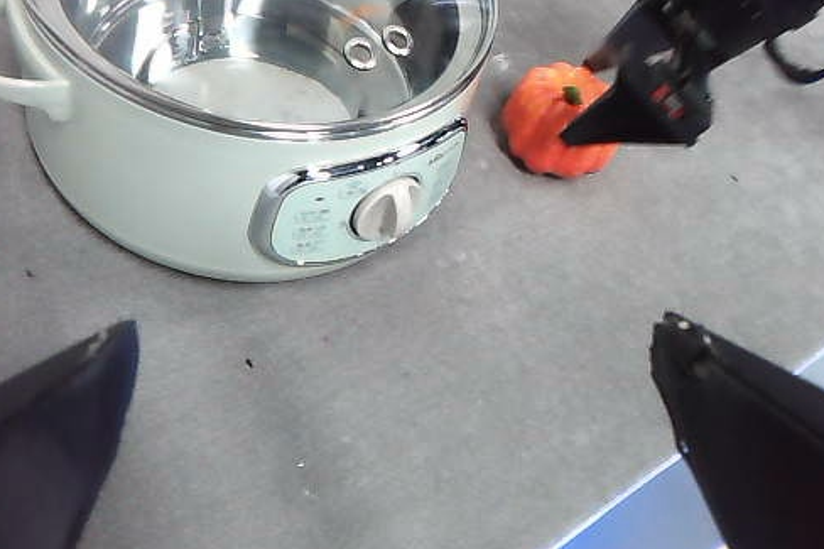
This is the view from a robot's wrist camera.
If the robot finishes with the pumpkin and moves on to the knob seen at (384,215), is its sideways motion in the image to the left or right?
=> Left.
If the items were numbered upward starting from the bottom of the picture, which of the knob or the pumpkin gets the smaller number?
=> The knob.
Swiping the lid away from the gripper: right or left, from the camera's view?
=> Left.
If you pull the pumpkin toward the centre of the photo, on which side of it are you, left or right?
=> Left.
